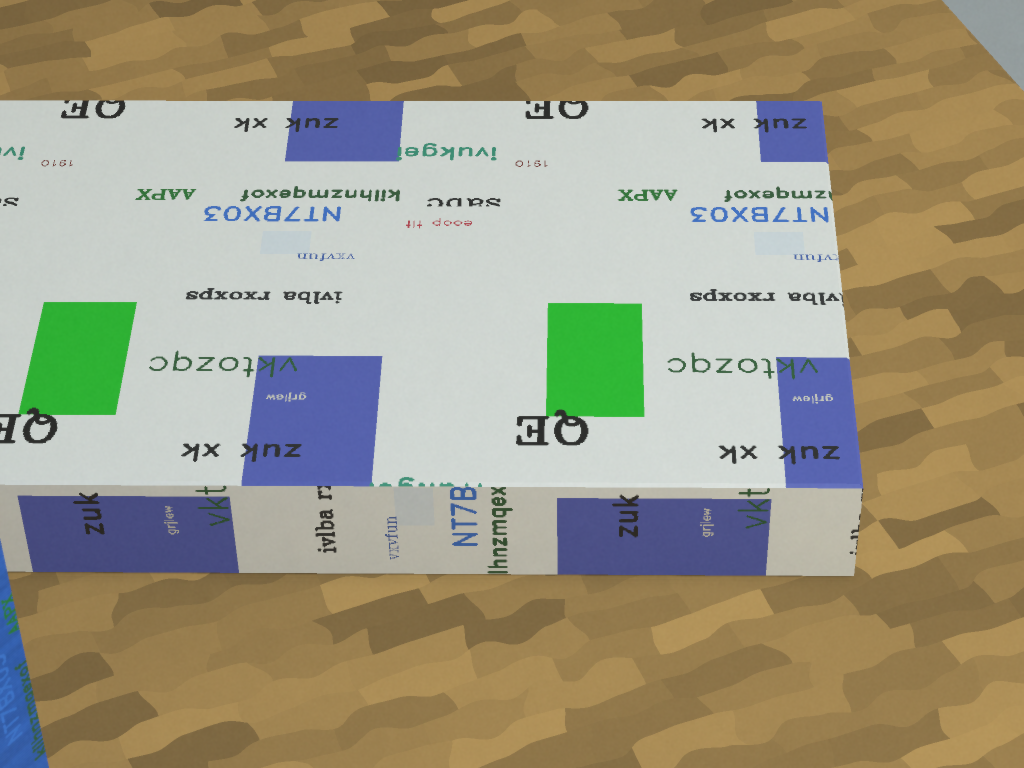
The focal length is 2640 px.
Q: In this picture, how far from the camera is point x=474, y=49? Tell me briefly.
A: About 0.834 m from the camera.
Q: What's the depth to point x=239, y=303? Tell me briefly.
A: Approximately 0.697 m.
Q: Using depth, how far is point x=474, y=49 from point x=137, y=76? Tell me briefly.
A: Looks like 0.106 m.
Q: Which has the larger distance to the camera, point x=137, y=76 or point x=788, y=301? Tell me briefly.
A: It's point x=137, y=76.
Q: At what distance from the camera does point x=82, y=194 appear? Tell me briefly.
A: About 0.731 m from the camera.
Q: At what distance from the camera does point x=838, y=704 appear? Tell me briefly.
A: Somewhere near 0.636 m.
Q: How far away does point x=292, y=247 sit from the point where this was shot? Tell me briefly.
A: Around 0.713 m.
